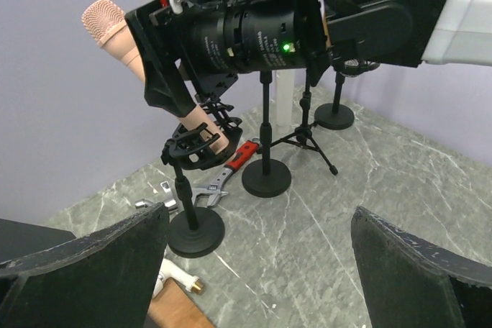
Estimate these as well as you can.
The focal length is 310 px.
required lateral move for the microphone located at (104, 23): Left
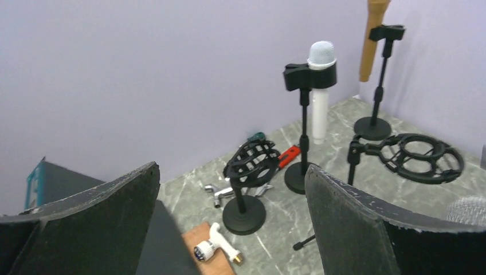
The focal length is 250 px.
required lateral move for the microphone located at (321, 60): Right
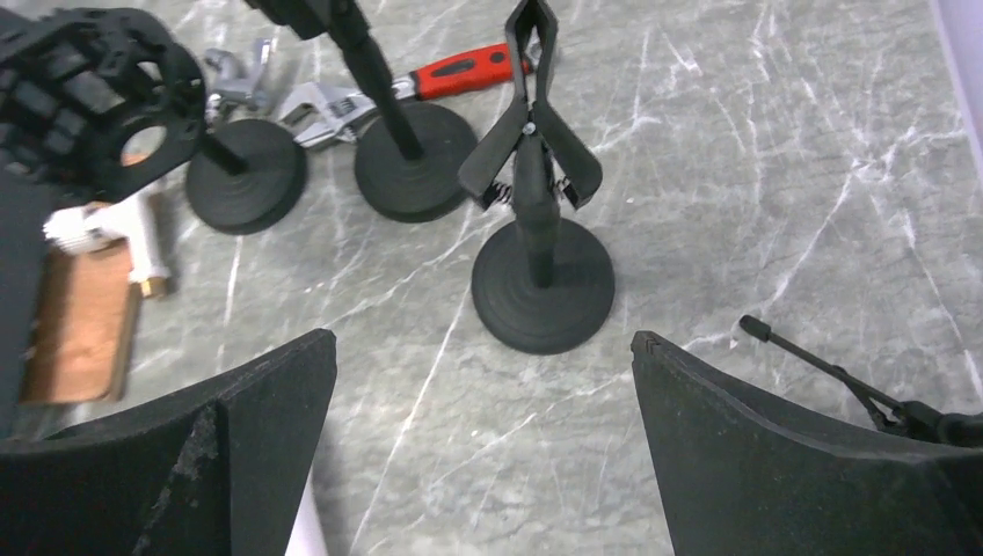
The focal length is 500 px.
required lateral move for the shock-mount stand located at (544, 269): Right
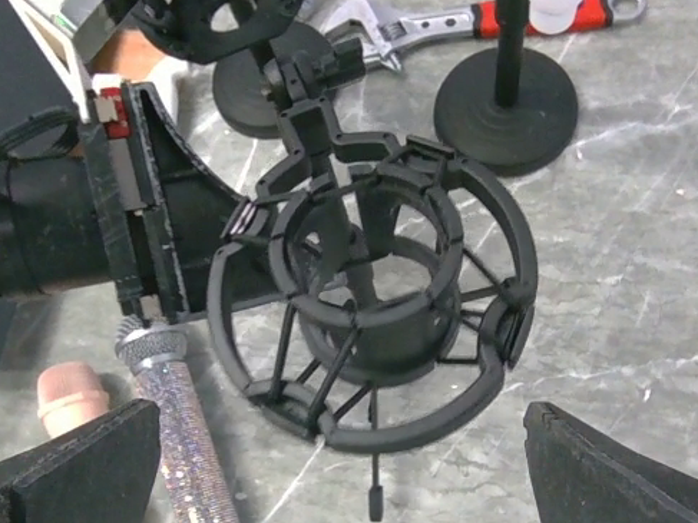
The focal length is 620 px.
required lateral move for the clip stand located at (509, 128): Right
